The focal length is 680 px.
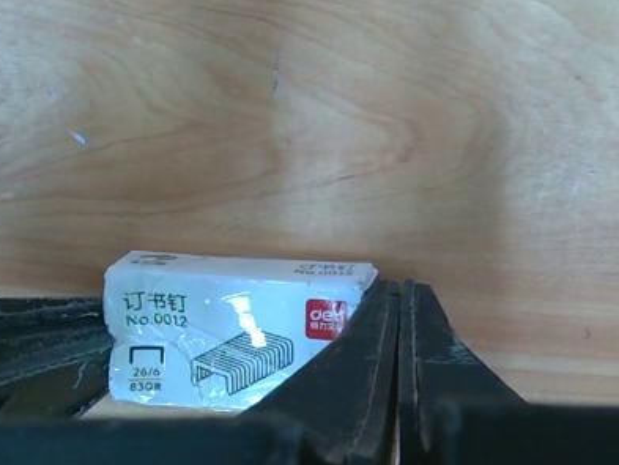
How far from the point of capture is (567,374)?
14.9 centimetres

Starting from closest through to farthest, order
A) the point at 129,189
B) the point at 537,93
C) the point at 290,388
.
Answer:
the point at 290,388
the point at 537,93
the point at 129,189

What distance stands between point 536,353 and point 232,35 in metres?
0.096

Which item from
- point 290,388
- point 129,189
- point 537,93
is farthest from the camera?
point 129,189

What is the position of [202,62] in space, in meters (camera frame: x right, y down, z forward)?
(-0.022, -0.036, 0.144)

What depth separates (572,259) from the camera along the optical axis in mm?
141

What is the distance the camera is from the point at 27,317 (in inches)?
5.31

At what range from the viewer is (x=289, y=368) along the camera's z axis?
0.461 ft

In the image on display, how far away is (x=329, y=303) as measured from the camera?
0.447 feet

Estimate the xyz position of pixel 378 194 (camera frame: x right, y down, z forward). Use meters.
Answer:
(0.015, -0.008, 0.145)

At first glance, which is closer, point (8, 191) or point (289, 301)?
point (289, 301)

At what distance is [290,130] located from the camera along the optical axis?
145 millimetres

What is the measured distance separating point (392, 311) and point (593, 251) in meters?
0.049

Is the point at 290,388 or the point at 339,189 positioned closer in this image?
the point at 290,388

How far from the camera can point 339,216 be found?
148 millimetres

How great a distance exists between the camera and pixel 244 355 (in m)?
0.142

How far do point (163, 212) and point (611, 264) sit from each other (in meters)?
0.100

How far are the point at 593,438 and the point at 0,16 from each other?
152 mm

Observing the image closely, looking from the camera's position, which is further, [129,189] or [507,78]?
[129,189]

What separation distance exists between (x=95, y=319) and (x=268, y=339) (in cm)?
3.6

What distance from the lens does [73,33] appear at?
148 millimetres

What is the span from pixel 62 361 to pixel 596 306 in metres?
0.109

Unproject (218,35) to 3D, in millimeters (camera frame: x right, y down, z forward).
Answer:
(-18, -41, 142)
